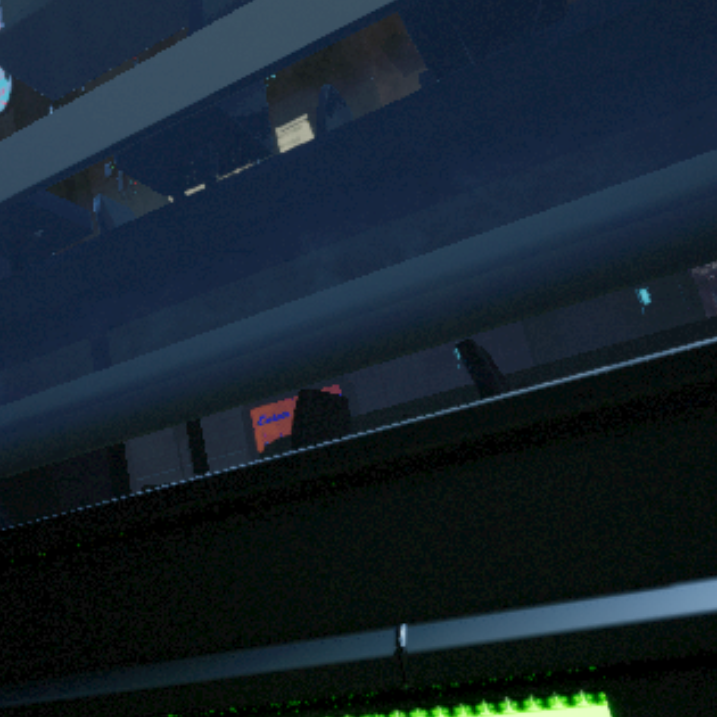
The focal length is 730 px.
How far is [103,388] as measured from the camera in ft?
7.28

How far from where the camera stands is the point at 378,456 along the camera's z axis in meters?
1.63

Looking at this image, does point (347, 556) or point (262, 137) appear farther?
point (262, 137)

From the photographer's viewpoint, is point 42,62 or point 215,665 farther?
point 42,62

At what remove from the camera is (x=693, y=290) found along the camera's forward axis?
23803 millimetres

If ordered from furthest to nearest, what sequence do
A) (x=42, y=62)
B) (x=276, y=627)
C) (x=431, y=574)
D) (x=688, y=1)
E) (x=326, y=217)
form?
1. (x=42, y=62)
2. (x=326, y=217)
3. (x=688, y=1)
4. (x=276, y=627)
5. (x=431, y=574)

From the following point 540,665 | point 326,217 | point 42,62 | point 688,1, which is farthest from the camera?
point 42,62

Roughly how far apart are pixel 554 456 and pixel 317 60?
1843 inches

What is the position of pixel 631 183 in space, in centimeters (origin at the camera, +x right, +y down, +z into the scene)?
(62, -40, 178)

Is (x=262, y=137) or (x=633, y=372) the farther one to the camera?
(x=262, y=137)

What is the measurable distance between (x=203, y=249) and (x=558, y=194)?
1464 mm

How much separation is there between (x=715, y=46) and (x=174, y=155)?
1.91m

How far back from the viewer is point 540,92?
2.56 metres

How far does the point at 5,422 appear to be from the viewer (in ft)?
7.68

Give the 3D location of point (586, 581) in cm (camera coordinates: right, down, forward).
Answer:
(45, 45, 151)

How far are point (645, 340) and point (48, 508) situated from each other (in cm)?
361

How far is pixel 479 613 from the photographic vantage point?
1570 millimetres

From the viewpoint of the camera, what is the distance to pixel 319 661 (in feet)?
5.34

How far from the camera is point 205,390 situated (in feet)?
6.86

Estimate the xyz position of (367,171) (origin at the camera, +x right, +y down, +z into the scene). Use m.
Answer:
(0.02, -0.70, 2.80)

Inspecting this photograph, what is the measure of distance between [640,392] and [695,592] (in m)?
0.38

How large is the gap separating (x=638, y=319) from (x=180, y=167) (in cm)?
2396

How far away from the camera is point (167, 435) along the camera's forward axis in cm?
3039
